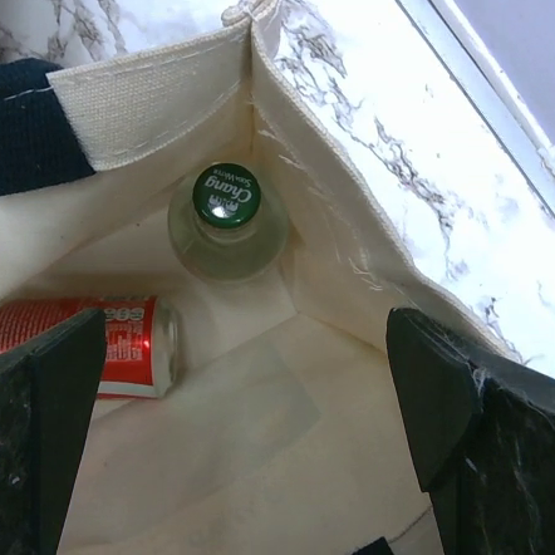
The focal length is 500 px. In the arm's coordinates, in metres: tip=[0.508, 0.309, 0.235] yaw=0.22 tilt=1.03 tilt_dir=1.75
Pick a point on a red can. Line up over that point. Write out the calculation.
Red can: pixel (140, 323)
Spot straight below the gripper: (235, 323)
Gap right in the image ≈ -0.058 m
Gap up in the image ≈ 0.000 m
Image right, in the arm's axes = (cos(yaw), sin(yaw)) = (cos(0.22), sin(0.22)) = (0.976, 0.218)
Image up, in the arm's axes = (-sin(yaw), cos(yaw)) = (-0.218, 0.976)
Move = gap right × image right + gap up × image up = -0.058 × (0.976, 0.218) + 0.000 × (-0.218, 0.976) = (-0.057, -0.013) m
New position = tip + move = (0.508, 0.309) + (-0.057, -0.013) = (0.451, 0.296) m
Length of the move = √((-0.057)² + (-0.013)²) = 0.058 m
Lined up already (within 0.02 m)? 0.058 ≥ 0.02, so no
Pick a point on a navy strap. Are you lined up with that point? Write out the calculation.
Navy strap: pixel (9, 128)
Spot straight below the gripper: (235, 323)
Gap right in the image ≈ -0.064 m
Gap up in the image ≈ 0.048 m
Image right, in the arm's axes = (cos(yaw), sin(yaw)) = (cos(0.22), sin(0.22)) = (0.976, 0.218)
Image up, in the arm's axes = (-sin(yaw), cos(yaw)) = (-0.218, 0.976)
Move = gap right × image right + gap up × image up = -0.064 × (0.976, 0.218) + 0.048 × (-0.218, 0.976) = (-0.073, 0.033) m
New position = tip + move = (0.508, 0.309) + (-0.073, 0.033) = (0.435, 0.342) m
Length of the move = √((-0.073)² + 0.033²) = 0.080 m
Lined up (within 0.02 m)? 0.080 ≥ 0.02, so no
